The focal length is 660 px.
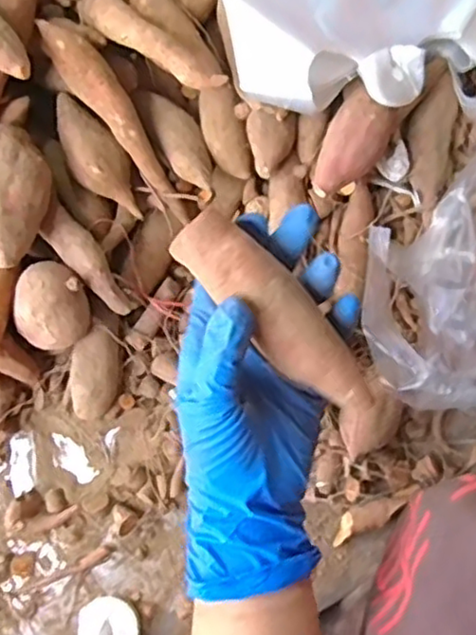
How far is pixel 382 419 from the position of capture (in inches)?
17.96

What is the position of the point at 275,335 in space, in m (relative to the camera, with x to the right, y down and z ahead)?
(0.019, 0.009, 0.319)

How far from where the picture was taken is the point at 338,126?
0.44m

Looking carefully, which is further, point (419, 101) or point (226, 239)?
point (419, 101)

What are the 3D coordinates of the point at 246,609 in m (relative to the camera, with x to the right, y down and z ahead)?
(0.004, 0.138, 0.320)

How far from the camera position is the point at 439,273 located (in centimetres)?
40.7

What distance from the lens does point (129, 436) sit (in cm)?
51.4

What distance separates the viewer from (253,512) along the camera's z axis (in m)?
0.33

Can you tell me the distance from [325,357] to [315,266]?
1.79 inches

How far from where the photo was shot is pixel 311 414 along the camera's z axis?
351 mm

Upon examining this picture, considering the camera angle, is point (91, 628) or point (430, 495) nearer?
point (430, 495)

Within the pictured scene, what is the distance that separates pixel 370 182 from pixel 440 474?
8.80 inches

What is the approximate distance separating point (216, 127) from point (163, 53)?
6.7cm

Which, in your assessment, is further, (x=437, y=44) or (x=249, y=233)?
(x=437, y=44)

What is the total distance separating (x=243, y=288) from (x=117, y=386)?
21.2 cm

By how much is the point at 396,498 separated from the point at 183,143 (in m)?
0.30

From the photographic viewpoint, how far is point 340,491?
47.8cm

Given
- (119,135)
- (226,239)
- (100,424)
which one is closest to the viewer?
(226,239)

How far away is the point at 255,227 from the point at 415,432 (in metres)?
0.23

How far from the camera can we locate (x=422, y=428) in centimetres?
48.6

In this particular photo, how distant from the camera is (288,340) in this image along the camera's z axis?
1.041 ft

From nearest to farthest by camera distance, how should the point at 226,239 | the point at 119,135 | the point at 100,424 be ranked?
the point at 226,239 < the point at 119,135 < the point at 100,424

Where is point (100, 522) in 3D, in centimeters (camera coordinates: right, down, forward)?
(-10.1, 15.0, 50.0)
